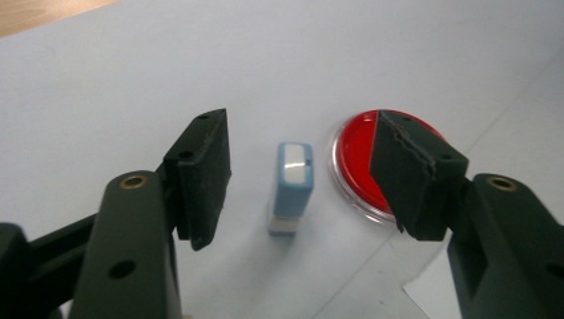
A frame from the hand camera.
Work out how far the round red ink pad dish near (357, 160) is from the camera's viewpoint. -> Around 175 millimeters.
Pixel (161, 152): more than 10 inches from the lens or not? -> No.
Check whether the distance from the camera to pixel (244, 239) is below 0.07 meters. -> No.
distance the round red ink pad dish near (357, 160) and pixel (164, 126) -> It comes to 127 millimeters.
